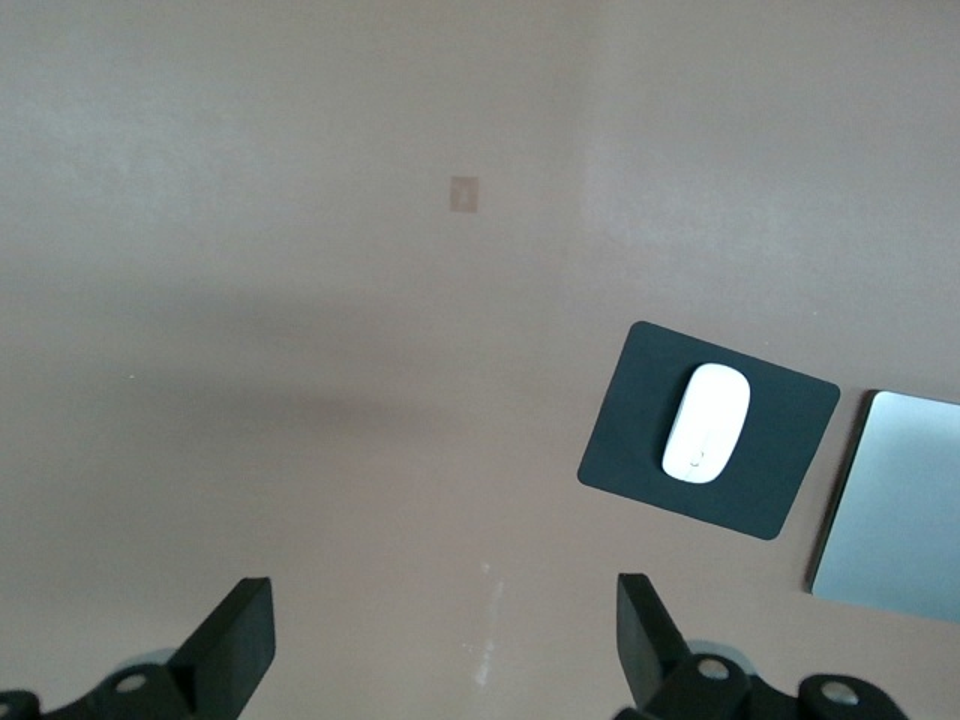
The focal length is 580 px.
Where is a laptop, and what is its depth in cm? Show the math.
Position in the image: (891, 503)
Edge pixels: (881, 609), (918, 397)
Apparent size = sqrt((918 - 881)^2 + (609 - 397)^2) = 215 px
Physical size ≈ 21.2 cm
Distance from the camera = focal length * physical size / apparent size = 580 * 21.2 / 215 = 57.2 cm
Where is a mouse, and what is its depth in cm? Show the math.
Position in the image: (707, 423)
Edge pixels: (687, 482), (728, 368)
Apparent size = sqrt((728 - 687)^2 + (482 - 368)^2) = 121 px
Physical size ≈ 10.9 cm
Distance from the camera = focal length * physical size / apparent size = 580 * 10.9 / 121 = 52.2 cm
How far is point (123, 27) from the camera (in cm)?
47.8
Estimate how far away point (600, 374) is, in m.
0.530
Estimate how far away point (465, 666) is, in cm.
58.7
